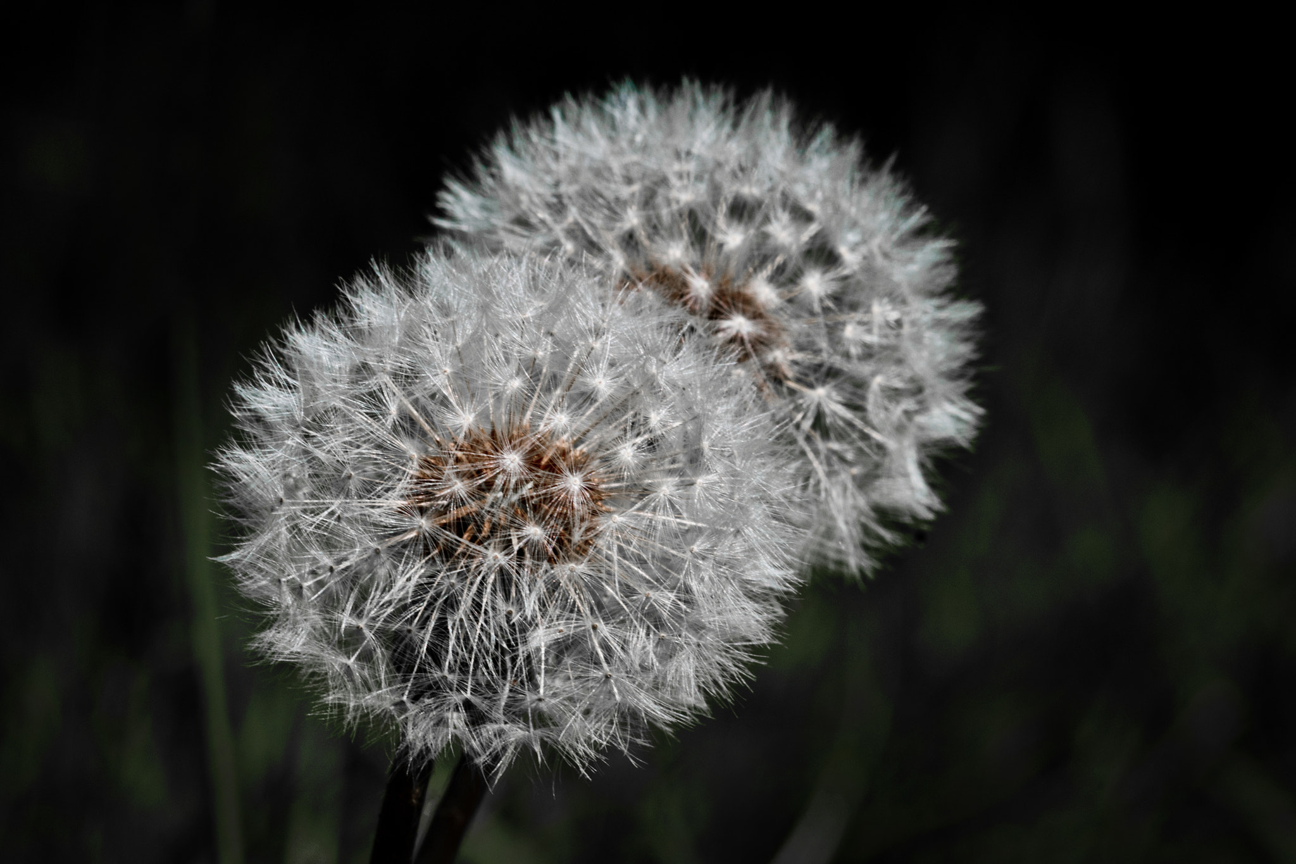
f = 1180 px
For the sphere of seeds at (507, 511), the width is four centimetres.
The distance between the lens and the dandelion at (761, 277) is ten centimetres.
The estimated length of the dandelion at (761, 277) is five centimetres.
